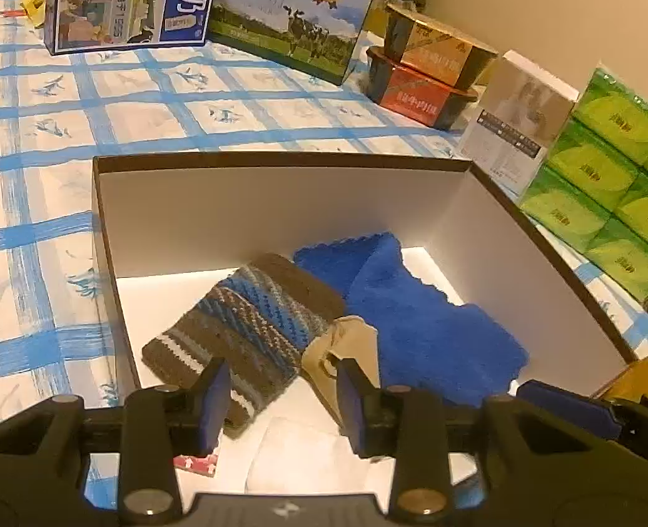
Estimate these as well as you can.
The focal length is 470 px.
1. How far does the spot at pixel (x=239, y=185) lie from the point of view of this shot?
328 mm
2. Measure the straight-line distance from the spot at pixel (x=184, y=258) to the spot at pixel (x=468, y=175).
278 mm
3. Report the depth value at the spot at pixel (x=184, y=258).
356 mm
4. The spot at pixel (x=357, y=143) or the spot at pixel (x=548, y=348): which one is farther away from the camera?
The spot at pixel (x=357, y=143)
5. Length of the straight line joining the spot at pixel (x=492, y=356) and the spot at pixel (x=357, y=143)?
367 mm
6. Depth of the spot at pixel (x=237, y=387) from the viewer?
292 mm
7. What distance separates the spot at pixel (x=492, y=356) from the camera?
382 mm
